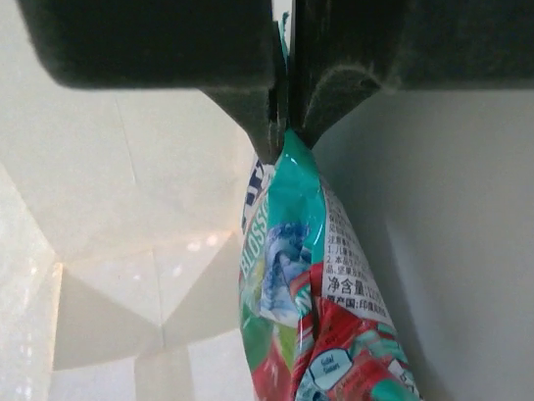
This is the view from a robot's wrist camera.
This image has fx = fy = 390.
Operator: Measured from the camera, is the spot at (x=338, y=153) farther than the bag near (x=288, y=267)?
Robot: yes
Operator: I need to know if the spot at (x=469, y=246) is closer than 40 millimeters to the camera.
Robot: no
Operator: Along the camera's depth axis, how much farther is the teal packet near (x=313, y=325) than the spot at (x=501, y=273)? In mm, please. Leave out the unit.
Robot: 20
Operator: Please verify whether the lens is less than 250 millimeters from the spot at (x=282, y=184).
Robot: yes
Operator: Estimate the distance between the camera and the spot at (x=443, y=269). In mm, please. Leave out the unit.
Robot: 97
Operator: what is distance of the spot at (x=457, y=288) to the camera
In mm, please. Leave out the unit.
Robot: 93
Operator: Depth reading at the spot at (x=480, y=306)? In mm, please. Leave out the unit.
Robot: 87
